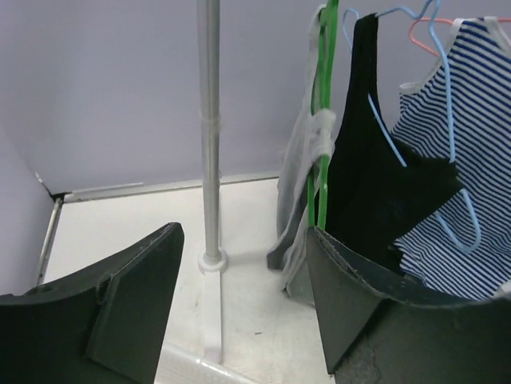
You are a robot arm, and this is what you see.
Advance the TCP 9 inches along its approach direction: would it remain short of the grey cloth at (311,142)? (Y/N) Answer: N
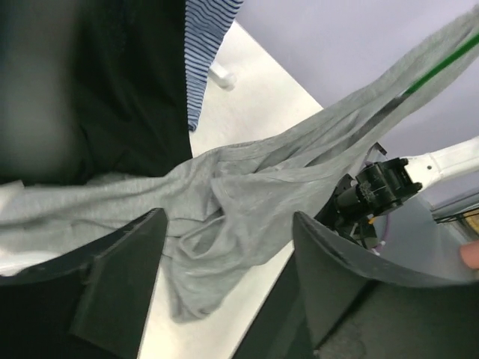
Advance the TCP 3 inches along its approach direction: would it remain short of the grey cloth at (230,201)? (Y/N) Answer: Y
